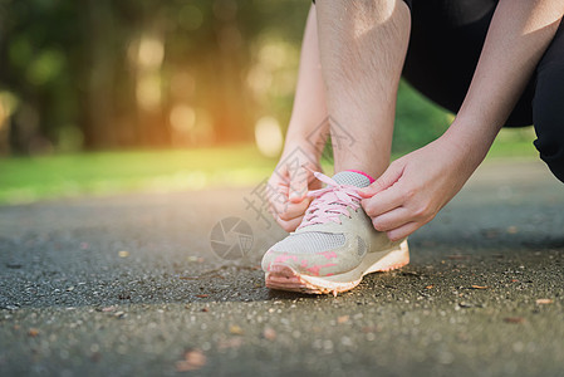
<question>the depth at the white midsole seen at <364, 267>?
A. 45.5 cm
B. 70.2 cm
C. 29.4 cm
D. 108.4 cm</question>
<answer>D. 108.4 cm</answer>
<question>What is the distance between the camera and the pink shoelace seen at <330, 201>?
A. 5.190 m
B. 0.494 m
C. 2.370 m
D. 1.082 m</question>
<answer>D. 1.082 m</answer>
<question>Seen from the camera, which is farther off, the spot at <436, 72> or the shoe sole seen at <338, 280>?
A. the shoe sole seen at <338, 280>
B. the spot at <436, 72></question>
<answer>B. the spot at <436, 72></answer>
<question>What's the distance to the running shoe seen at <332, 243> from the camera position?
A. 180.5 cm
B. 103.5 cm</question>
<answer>B. 103.5 cm</answer>
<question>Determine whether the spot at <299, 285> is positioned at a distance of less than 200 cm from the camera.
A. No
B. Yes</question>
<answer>B. Yes</answer>
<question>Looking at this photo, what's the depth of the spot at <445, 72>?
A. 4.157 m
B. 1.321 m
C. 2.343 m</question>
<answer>B. 1.321 m</answer>
